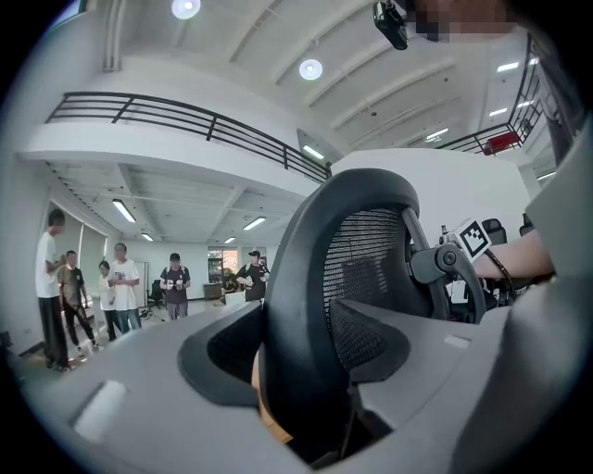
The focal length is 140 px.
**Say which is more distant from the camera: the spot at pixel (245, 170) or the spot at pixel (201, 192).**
spot at pixel (201, 192)

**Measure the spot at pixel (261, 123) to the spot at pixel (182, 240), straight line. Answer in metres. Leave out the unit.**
5.16

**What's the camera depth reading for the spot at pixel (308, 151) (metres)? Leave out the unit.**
5.28

